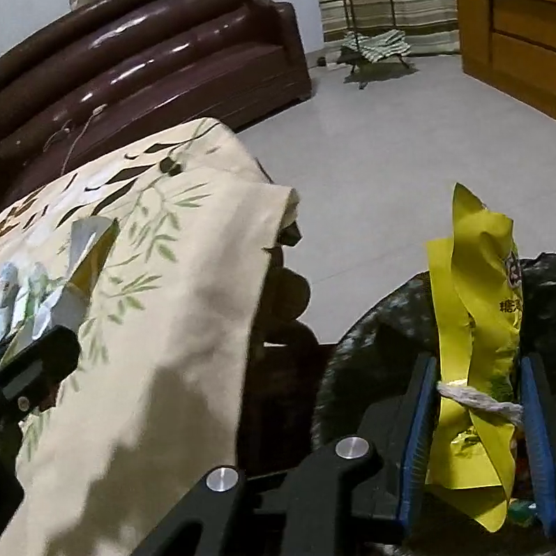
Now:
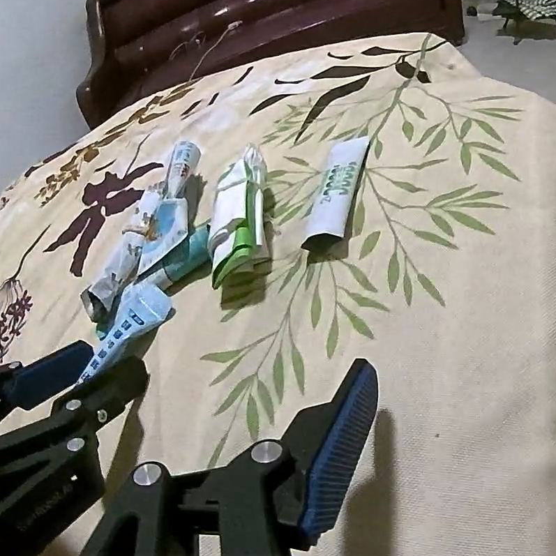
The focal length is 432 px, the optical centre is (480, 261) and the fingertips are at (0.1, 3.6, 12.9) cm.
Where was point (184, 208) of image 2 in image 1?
[5, 315]
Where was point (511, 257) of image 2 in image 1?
[147, 328]
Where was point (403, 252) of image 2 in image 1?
[100, 332]
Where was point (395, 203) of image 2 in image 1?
[107, 294]
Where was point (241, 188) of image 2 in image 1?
[24, 299]
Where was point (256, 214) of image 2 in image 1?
[31, 317]
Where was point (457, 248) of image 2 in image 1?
[122, 325]
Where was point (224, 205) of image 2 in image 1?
[17, 313]
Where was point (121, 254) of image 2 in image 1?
out of view
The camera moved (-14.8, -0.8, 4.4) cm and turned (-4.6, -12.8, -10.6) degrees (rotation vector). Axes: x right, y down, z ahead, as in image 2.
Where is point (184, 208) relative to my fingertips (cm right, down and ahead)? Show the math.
Match in image 1: (5, 315)
Lens distortion: too large to triangulate
Estimated depth ≈ 19.2 cm
Right of the camera ≈ -16.0 cm
Down from the camera ≈ -2.9 cm
Offset = (right, down, depth) - fingertips = (-16.0, -2.9, 19.2) - (0.1, 3.6, 12.9) = (-16.1, -6.5, 6.3) cm
Between the fingers? no
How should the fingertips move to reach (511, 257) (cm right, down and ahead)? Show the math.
Match in image 1: (147, 328)
Lens distortion: too large to triangulate
Estimated depth ≈ 17.2 cm
Right of the camera = (x - centre x) × depth / focal length = (511 - 480) × 17.2 / 432 = 1.2 cm
Down from the camera = (y - centre y) × depth / focal length = (257 - 261) × 17.2 / 432 = -0.2 cm
Offset = (right, down, depth) - fingertips = (1.2, -0.2, 17.2) - (0.1, 3.6, 12.9) = (1.1, -3.8, 4.3) cm
Between the fingers? no
